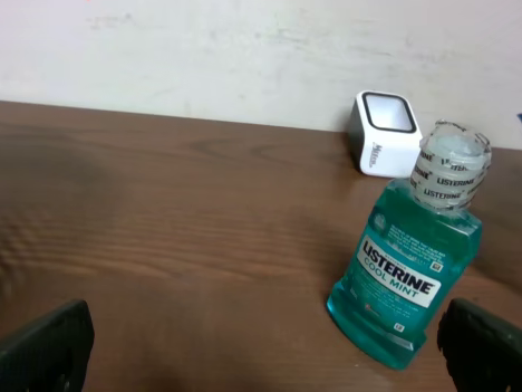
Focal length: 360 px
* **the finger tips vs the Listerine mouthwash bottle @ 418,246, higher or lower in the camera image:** lower
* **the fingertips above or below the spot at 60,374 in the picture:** above
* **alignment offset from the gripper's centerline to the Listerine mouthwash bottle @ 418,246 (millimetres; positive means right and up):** (+95, -54)
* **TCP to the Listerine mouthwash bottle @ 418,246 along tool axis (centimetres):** 11.2
